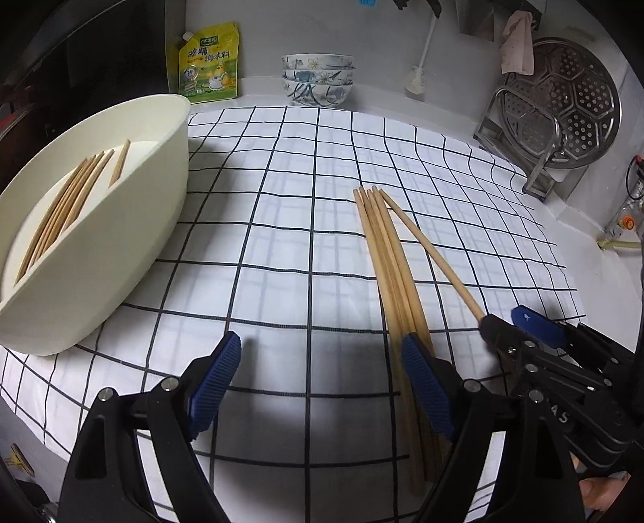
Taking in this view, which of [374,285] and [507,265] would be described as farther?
[507,265]

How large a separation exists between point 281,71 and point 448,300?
48.8 centimetres

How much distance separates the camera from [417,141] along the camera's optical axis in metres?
0.30

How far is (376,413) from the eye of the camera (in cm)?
11.5

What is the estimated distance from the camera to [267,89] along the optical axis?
38.8 cm

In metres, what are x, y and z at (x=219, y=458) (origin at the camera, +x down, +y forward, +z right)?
(0.093, 0.088, -0.051)

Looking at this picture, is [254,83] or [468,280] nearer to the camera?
[468,280]

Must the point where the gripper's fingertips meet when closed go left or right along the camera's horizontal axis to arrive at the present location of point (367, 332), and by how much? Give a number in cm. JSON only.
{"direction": "right", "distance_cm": 2.7}

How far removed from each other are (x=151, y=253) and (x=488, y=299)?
0.25 metres

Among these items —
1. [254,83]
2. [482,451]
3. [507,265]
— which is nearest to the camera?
[482,451]

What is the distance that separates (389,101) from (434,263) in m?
0.42

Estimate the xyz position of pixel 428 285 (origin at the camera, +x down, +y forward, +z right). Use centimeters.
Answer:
(1.1, 17.0, 7.9)

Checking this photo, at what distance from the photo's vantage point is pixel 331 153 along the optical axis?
26.1 cm

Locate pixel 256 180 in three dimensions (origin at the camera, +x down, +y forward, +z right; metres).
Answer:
(-0.083, 0.213, -0.061)

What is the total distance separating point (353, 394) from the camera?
0.12 meters

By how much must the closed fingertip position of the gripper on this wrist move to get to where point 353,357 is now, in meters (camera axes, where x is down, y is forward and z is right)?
(0.014, 0.002, 0.018)

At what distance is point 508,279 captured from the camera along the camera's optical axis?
18.8 centimetres

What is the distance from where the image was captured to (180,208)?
163 millimetres

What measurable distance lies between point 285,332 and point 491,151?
55.0 cm

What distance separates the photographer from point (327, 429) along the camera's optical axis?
0.352ft

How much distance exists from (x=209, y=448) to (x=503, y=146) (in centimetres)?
69.2

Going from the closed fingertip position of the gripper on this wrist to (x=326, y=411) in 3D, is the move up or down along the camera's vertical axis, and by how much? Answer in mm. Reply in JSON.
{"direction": "down", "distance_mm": 38}

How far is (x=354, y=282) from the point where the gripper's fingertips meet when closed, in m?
0.05

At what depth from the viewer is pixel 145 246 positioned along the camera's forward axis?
12.1 centimetres

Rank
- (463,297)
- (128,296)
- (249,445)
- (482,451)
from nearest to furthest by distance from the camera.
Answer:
(482,451) → (249,445) → (128,296) → (463,297)

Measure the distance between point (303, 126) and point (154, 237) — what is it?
0.24 meters
